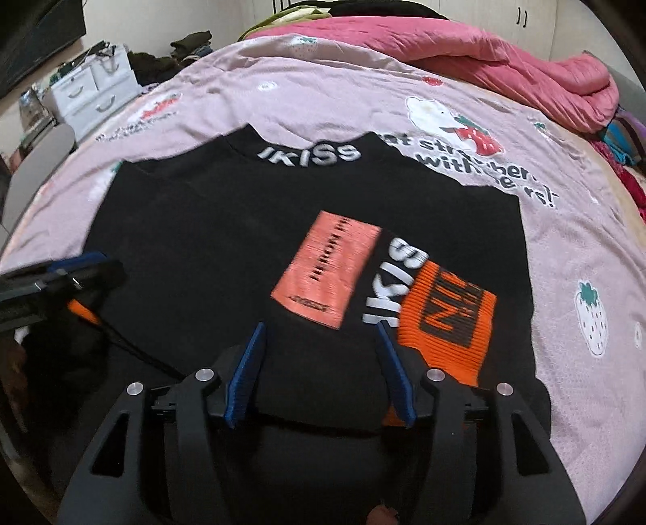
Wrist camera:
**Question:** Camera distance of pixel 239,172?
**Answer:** approx. 19.6 centimetres

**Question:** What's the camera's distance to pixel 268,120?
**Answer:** approx. 26.0 centimetres

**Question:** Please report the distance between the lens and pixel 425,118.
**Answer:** approx. 27.3 centimetres

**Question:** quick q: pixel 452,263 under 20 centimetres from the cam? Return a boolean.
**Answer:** true

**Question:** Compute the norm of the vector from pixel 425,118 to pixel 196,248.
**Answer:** approx. 32.0 centimetres

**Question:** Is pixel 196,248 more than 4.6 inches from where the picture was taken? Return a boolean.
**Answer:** true

